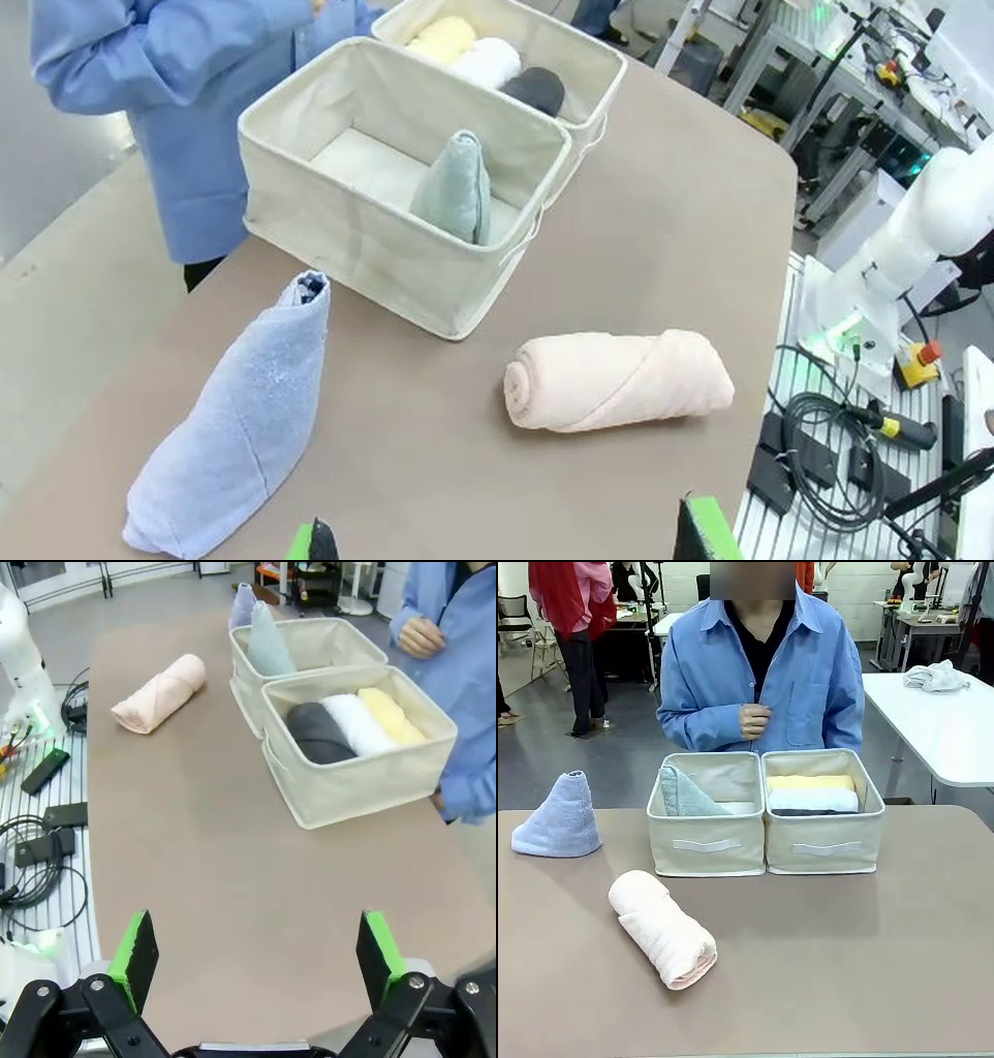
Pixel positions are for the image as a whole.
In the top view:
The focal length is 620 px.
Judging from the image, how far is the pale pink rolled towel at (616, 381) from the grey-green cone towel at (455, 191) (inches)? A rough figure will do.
9 in

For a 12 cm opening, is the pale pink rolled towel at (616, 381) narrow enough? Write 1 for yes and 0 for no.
1

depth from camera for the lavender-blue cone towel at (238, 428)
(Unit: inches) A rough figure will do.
17 in

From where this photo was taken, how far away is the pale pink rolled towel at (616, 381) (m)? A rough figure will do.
0.55 m

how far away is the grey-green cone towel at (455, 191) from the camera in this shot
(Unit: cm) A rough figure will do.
56 cm

